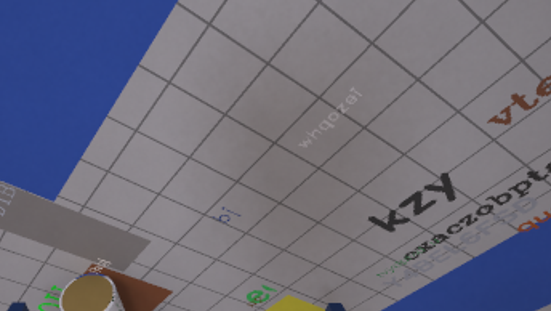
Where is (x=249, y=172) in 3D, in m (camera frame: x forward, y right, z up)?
(0.118, -0.008, -0.005)

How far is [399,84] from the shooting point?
0.357ft

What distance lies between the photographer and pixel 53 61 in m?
0.09

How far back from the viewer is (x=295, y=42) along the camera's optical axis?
9.7 centimetres

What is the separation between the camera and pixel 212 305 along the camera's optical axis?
0.16 m

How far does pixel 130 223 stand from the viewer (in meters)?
0.12

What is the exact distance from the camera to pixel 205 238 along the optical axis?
0.433 ft

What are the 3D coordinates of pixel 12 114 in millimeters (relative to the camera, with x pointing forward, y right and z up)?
(95, -61, 10)

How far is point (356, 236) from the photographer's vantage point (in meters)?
0.14

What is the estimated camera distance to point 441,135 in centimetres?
12.1

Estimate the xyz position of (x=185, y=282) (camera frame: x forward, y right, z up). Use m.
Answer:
(0.145, -0.031, -0.044)

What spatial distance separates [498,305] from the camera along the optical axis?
0.18 metres
